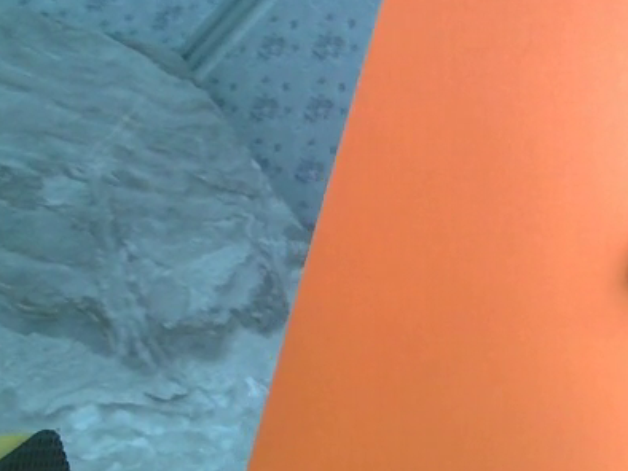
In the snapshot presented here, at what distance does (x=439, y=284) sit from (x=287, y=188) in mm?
728

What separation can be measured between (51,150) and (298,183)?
39.8 cm

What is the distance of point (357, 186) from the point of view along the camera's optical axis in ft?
0.489

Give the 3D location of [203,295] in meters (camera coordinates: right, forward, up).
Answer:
(-0.101, 0.587, -0.055)

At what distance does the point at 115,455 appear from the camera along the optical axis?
1.358 feet

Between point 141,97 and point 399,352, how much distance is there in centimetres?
64.3

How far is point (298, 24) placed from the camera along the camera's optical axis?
879 millimetres

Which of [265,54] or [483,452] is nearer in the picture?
[483,452]

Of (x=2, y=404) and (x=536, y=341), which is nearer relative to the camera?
(x=536, y=341)

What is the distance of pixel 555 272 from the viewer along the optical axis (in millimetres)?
167

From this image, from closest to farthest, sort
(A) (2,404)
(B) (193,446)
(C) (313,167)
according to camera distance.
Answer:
(A) (2,404) < (B) (193,446) < (C) (313,167)

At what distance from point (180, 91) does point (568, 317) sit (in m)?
0.722

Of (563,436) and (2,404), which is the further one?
(2,404)

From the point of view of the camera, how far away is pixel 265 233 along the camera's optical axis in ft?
2.470

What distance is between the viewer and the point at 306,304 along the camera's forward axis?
0.502ft

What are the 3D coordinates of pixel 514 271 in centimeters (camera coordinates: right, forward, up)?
(5.3, 16.3, -1.0)

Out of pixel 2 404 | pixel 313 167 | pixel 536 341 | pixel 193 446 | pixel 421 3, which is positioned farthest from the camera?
pixel 313 167

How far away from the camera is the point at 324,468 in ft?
0.534

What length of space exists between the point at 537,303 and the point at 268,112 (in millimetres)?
780

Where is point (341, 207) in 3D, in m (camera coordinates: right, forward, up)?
(0.007, 0.149, 0.007)

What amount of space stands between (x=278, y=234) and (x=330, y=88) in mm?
232

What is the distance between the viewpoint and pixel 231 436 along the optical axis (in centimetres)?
50.1

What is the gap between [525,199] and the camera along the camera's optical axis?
16.0 centimetres
